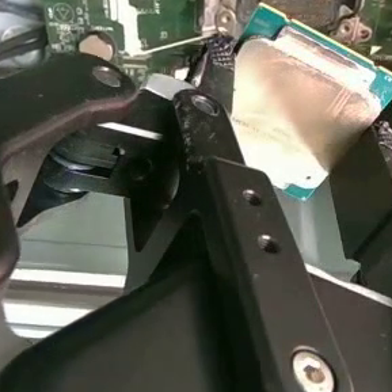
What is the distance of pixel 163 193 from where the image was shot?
110mm

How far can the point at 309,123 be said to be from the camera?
0.477ft

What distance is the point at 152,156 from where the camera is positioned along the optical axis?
0.110m

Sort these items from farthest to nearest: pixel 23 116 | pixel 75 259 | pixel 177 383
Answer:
1. pixel 75 259
2. pixel 23 116
3. pixel 177 383

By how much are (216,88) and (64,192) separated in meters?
0.042

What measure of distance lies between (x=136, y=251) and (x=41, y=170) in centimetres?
2.4

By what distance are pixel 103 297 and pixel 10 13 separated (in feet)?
0.646

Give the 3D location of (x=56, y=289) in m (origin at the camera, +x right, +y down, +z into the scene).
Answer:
(-0.060, 0.040, 0.246)

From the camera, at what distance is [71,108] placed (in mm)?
92

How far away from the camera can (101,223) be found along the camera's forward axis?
278 mm

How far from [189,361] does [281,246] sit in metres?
0.022

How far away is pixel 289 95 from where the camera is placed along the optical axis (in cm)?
14.0

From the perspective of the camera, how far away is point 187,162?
3.76 inches

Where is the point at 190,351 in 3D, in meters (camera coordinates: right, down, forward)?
(0.000, 0.019, 0.067)

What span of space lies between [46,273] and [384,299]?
0.178m

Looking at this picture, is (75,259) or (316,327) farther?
(75,259)

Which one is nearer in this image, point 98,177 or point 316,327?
point 316,327

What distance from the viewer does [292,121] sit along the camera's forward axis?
0.146 metres

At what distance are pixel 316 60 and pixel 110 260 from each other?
0.489 ft

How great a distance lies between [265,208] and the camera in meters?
0.086

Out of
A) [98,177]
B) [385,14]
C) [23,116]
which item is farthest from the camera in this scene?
[385,14]

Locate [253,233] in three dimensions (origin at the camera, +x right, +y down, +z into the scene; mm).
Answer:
(8, 5, 79)

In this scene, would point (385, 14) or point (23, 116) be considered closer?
point (23, 116)
